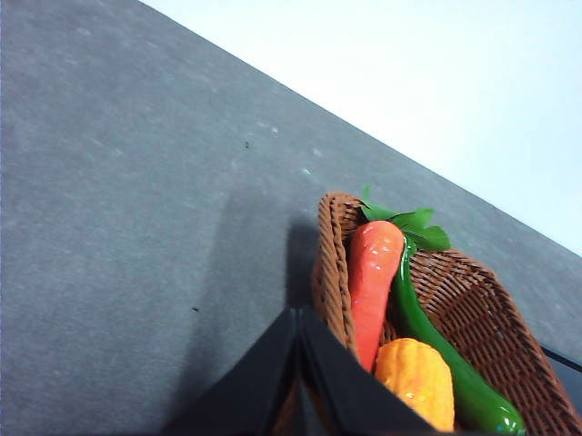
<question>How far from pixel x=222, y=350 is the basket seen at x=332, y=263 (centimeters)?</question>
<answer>8.4</answer>
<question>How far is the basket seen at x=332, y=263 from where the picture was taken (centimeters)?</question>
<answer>25.9</answer>
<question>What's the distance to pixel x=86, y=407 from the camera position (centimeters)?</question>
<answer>18.6</answer>
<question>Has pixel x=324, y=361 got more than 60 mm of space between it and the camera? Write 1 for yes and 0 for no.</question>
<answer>1</answer>
